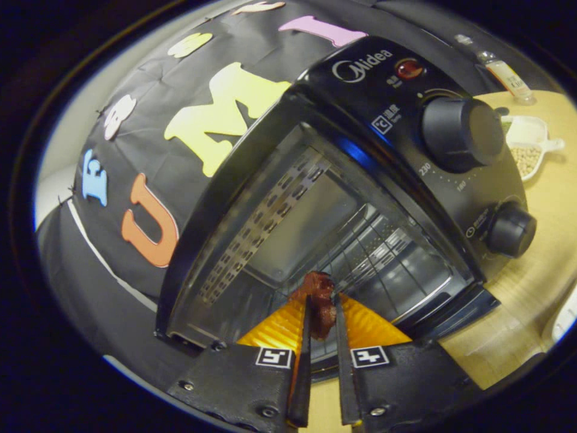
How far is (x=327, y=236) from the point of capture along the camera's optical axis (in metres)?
0.31

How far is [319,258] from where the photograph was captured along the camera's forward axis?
12.13 inches

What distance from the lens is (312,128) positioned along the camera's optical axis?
0.07 metres

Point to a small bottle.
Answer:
(508, 75)

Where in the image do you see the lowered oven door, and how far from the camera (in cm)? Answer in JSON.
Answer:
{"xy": [451, 316], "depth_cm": 7.7}

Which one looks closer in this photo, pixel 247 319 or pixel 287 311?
pixel 287 311

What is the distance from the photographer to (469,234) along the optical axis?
6.0 centimetres

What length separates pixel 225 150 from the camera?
46.7 cm

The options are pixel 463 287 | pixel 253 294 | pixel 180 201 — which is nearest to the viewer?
pixel 463 287

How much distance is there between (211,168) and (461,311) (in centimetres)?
56.8

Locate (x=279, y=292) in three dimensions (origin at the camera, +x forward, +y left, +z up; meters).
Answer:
(0.319, 0.021, -0.153)

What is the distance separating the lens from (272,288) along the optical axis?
335mm

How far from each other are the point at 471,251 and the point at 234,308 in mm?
286

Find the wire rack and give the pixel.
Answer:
(379, 252)

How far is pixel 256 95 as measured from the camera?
421mm

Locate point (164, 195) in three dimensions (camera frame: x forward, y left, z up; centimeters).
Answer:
(52.2, 40.3, 7.6)

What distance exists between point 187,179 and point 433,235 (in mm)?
580

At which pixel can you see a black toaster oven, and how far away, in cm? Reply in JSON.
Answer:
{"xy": [355, 150], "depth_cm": 6.4}

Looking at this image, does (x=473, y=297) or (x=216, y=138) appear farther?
(x=216, y=138)

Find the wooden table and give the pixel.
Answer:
(559, 204)

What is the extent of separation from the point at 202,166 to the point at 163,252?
0.38 meters

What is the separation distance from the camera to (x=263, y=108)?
16.83 inches
